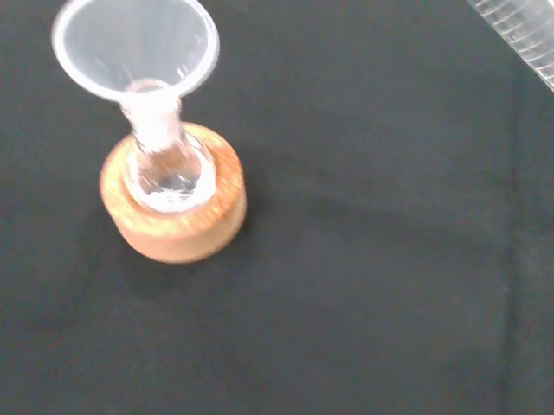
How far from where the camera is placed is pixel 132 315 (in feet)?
1.030

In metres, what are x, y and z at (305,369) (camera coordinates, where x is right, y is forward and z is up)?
(0.015, 0.305, -0.093)

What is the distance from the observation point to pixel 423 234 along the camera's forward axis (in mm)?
342

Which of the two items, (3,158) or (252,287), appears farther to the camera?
(3,158)

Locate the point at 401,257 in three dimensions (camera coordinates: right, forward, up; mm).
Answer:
(77, 335, -31)

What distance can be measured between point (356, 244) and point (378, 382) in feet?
0.277

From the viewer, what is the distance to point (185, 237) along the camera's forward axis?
11.90 inches

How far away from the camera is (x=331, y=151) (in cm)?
35.7

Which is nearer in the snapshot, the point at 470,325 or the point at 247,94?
the point at 470,325

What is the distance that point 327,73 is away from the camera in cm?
39.4

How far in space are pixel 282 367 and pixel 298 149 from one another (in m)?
0.143

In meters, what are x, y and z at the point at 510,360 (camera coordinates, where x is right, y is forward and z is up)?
(0.134, 0.310, -0.088)

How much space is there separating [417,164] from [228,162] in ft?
0.417

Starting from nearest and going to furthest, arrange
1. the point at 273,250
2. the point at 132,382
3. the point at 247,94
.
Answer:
the point at 132,382
the point at 273,250
the point at 247,94

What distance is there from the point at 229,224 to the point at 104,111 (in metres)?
0.137

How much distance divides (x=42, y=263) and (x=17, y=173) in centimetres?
7.3

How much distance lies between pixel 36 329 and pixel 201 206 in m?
0.119

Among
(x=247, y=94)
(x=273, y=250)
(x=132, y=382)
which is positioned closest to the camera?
(x=132, y=382)

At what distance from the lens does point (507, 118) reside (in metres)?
0.383

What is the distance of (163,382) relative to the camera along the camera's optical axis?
0.298m

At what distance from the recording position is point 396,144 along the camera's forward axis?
36.0 cm

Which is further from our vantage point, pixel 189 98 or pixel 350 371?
pixel 189 98

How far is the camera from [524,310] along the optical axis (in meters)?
0.323
